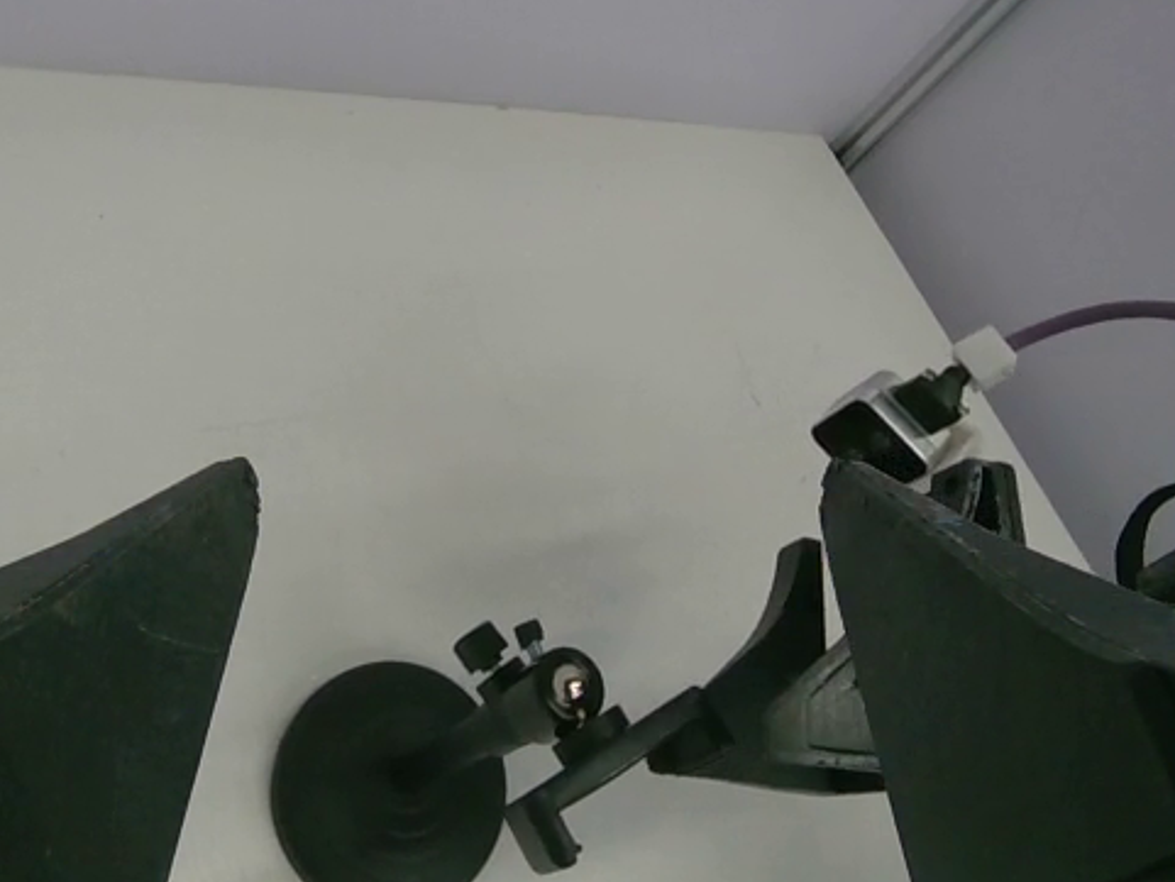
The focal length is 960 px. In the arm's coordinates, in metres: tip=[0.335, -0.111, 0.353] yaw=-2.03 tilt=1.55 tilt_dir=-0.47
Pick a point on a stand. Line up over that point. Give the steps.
Stand: at (392, 785)
Going straight down, the gripper lands at: (153, 864)
Error right in the image ~ 0.091 m
Error up in the image ~ 0.039 m
Image right, in the arm's axes = (cos(yaw), sin(yaw)) = (cos(-2.03), sin(-2.03)) = (-0.443, -0.896)
Image up, in the arm's axes = (-sin(yaw), cos(yaw)) = (0.896, -0.443)
Move = error right * image right + error up * image up = 0.091 * (-0.443, -0.896) + 0.039 * (0.896, -0.443) = (-0.005, -0.099) m
New position = tip + move = (0.335, -0.111) + (-0.005, -0.099) = (0.330, -0.210) m
Length of the move = sqrt((-0.005)**2 + (-0.099)**2) = 0.099 m
Lined up before the move (within 0.02 m)? 0.099 >= 0.02, so no
